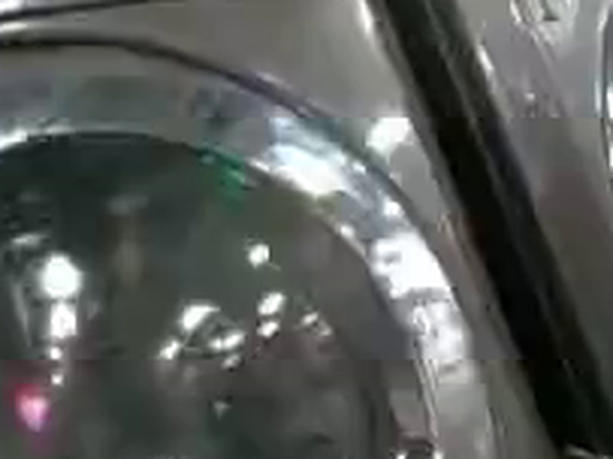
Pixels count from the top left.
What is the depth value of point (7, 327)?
Around 64.4 cm.
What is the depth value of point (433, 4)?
Around 89.6 cm.
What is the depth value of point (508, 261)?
Around 87.2 cm.
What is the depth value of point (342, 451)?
Around 72.4 cm.
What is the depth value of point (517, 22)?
Around 88.2 cm.
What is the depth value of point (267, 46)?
Around 75.7 cm.
